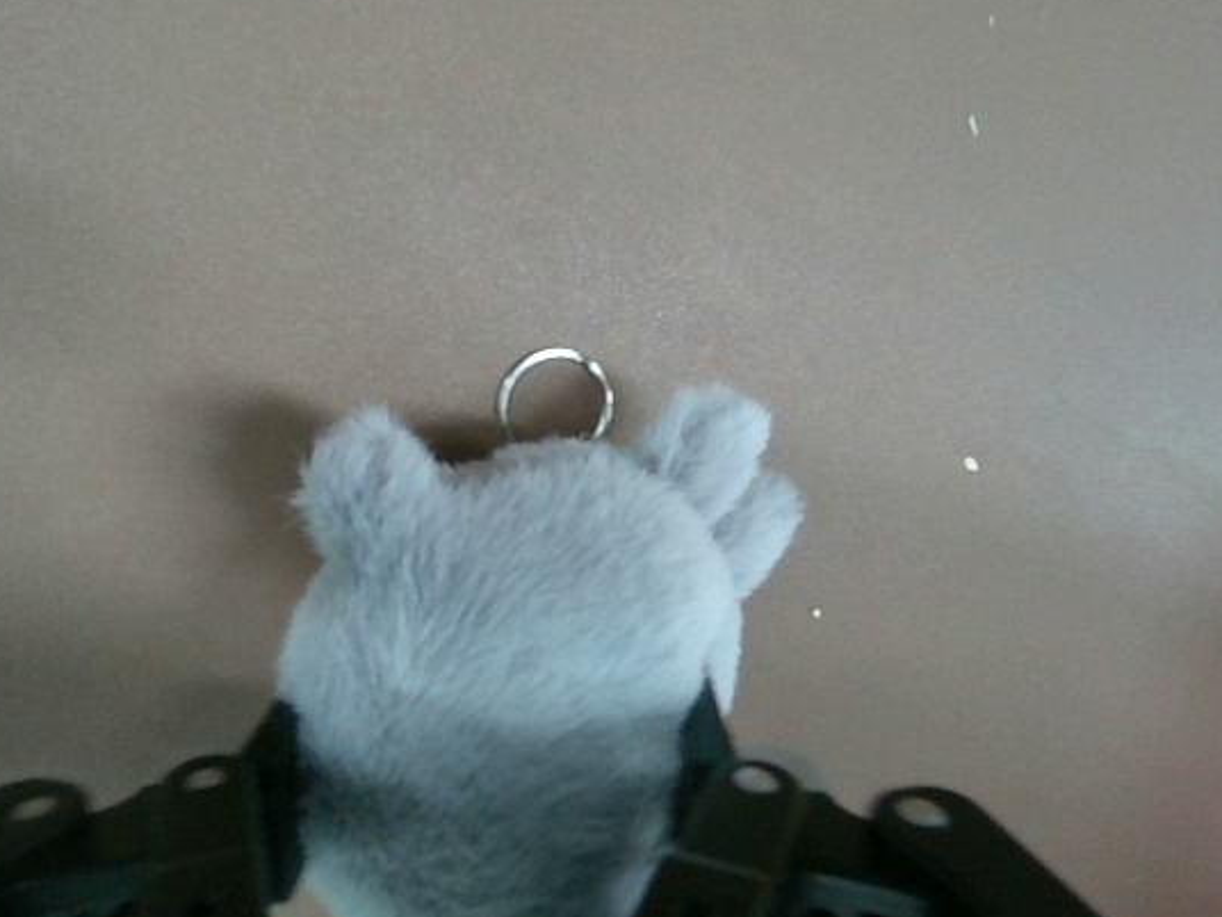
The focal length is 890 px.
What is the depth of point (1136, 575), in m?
0.250
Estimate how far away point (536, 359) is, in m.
0.172
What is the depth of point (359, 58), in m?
0.152
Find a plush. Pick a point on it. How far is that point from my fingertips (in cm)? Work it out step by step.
Where the fingertips would meet: pixel (503, 729), depth ≈ 16.4 cm
Plush: pixel (514, 626), depth ≈ 12.5 cm
Forward = object depth − fingertip depth = 12.5 − 16.4 = -3.9 cm
Right of the fingertips ≈ 0.4 cm
Down from the fingertips ≈ -3.0 cm
Straight-line distance = √(forward² + right² + down²) = √((-3.9)² + 0.4² + (-3.0)²) = 4.9 cm
